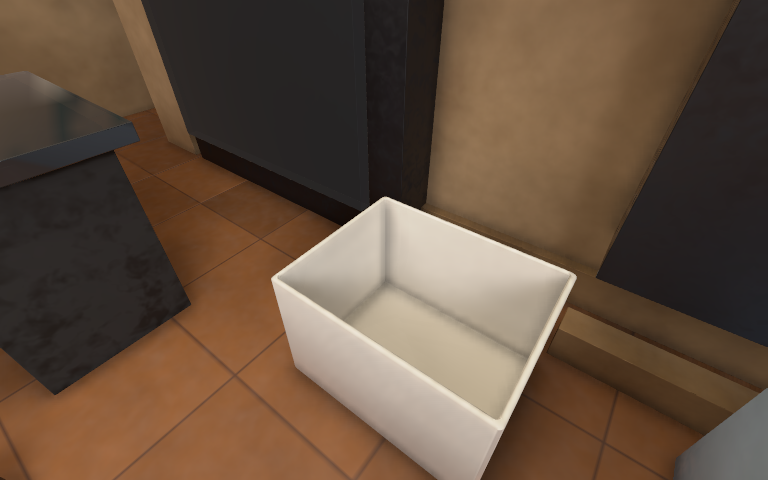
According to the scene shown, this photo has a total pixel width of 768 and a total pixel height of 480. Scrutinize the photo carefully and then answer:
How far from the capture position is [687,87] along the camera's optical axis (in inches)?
26.23

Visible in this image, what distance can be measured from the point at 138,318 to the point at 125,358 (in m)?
0.10

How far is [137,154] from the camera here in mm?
1728

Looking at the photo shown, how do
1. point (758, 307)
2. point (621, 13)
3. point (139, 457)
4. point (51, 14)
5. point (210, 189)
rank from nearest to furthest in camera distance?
1. point (758, 307)
2. point (621, 13)
3. point (139, 457)
4. point (210, 189)
5. point (51, 14)

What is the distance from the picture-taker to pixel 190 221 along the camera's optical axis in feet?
4.33

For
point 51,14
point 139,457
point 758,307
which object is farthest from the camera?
point 51,14

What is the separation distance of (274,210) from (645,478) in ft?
4.16

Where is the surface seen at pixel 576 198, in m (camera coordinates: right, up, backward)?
(0.471, 0.101, -0.893)

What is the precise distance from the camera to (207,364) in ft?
2.87

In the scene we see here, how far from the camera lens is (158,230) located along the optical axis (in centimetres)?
127.8

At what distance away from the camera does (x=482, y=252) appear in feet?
2.60

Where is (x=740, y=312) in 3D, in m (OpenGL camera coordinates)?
(0.607, -0.123, -0.621)

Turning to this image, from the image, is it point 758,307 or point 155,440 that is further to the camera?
point 155,440

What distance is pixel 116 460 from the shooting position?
2.343ft

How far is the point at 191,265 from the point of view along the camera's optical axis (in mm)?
1141

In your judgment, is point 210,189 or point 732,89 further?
point 210,189

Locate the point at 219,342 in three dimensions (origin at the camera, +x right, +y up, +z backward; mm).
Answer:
(-416, -259, -924)

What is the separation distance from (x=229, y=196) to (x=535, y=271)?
118.6 centimetres

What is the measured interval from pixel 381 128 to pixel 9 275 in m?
0.82

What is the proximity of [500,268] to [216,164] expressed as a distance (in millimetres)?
1384

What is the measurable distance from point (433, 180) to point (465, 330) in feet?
1.52

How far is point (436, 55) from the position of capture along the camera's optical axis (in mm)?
906

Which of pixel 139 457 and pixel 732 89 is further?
pixel 139 457
